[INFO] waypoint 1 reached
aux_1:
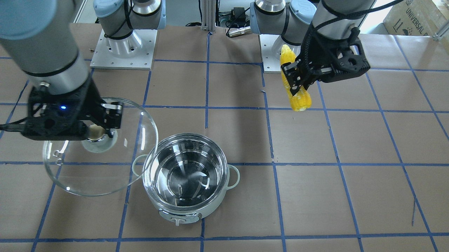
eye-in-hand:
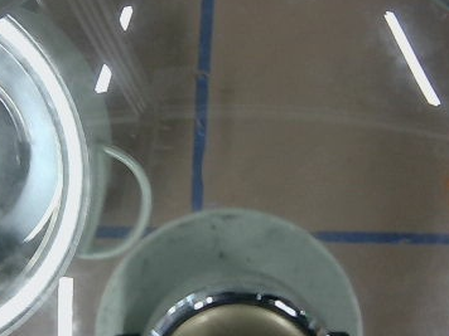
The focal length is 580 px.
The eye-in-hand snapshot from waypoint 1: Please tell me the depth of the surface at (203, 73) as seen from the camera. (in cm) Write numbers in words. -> Forty-five centimetres
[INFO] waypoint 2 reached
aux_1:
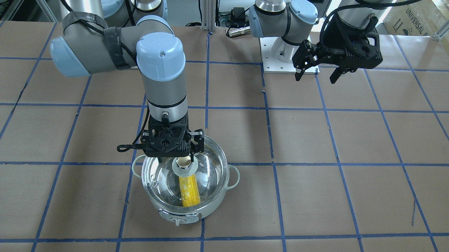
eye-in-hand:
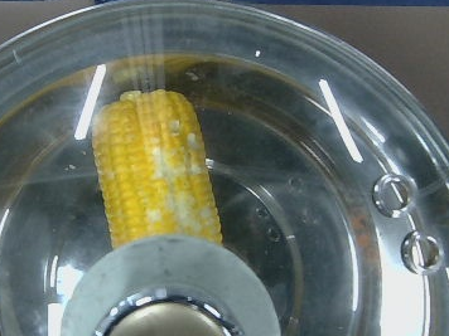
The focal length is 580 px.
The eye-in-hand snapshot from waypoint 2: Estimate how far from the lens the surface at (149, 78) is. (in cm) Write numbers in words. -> Twenty-five centimetres
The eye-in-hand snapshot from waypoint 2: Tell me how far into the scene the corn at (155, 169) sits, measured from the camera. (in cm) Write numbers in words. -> Twenty-five centimetres
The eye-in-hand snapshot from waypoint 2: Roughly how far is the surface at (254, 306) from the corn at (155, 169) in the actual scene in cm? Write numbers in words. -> Nine centimetres
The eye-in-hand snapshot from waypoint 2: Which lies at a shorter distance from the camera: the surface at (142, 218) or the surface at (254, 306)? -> The surface at (254, 306)
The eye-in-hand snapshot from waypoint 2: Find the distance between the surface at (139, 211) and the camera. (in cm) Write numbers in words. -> Twenty-five centimetres
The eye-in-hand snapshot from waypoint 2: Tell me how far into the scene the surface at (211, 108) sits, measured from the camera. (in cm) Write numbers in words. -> Twenty-six centimetres
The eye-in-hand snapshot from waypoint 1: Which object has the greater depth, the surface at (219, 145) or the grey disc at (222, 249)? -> The surface at (219, 145)
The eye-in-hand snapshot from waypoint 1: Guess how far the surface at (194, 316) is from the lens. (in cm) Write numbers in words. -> Thirteen centimetres
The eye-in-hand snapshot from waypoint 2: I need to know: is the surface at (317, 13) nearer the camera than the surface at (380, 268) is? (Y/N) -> N
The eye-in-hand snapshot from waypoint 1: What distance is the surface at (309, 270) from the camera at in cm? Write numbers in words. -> Fifteen centimetres
